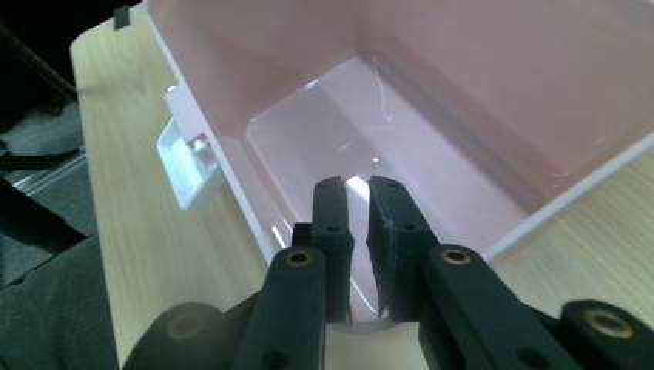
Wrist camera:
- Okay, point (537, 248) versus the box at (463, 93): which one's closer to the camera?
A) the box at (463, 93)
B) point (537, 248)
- B
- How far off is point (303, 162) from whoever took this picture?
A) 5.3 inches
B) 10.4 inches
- B
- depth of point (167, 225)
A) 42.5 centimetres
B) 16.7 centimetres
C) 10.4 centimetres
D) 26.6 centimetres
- D
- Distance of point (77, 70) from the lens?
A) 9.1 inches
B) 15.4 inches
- B
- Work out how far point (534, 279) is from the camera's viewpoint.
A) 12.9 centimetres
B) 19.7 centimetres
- B
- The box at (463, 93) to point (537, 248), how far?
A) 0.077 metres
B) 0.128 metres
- B
